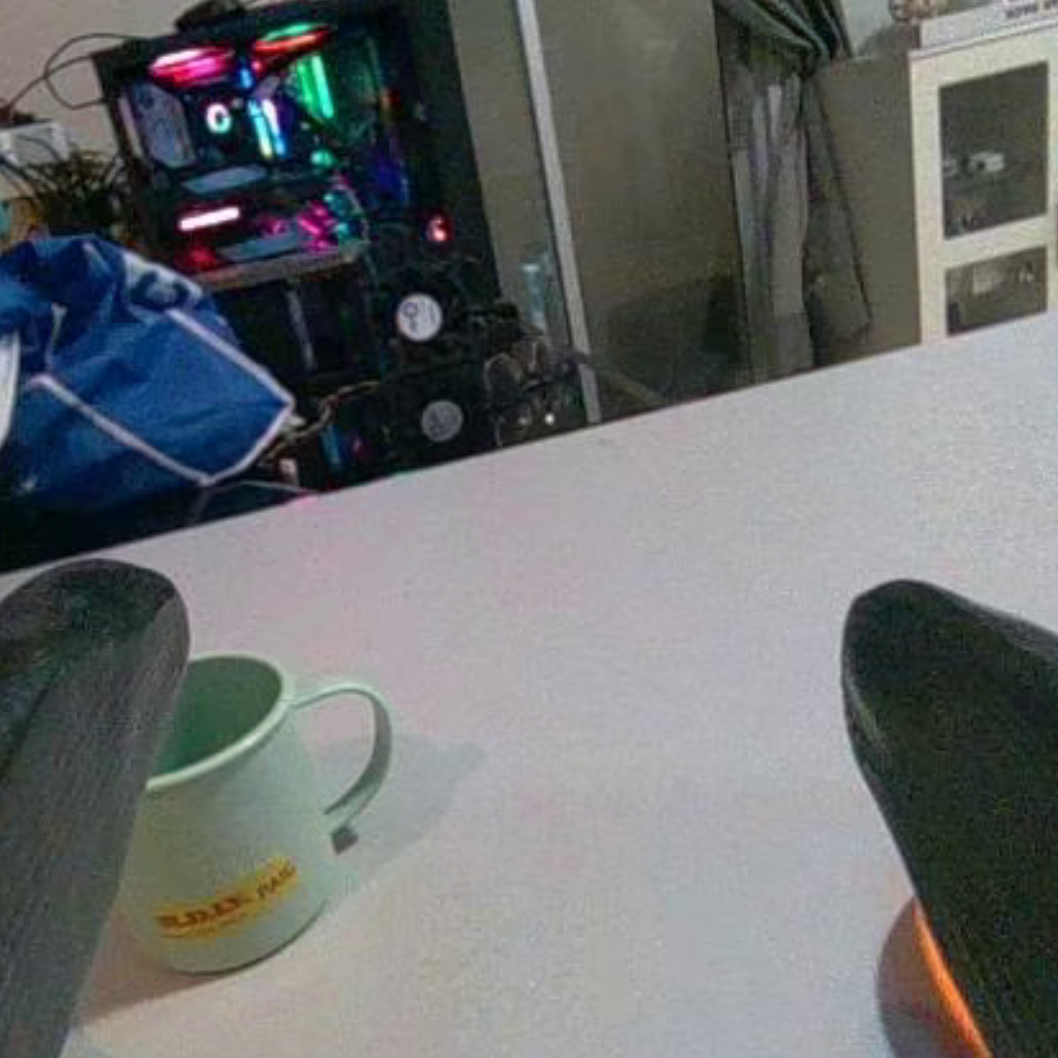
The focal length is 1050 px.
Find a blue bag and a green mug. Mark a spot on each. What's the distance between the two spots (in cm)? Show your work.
Blue bag: pixel (98, 388), depth ~ 82.5 cm
Green mug: pixel (229, 872), depth ~ 32.3 cm
Offset across the image ~ 29.6 cm
Depth offset = 82.5 - 32.3 = 50.2 cm
Total distance = sqrt(offset across the image**2 + depth offset**2) = sqrt(29.6**2 + 50.2**2) = 58.3 cm
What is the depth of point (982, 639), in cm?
7.9
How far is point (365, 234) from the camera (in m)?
1.243
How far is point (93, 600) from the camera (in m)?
0.085
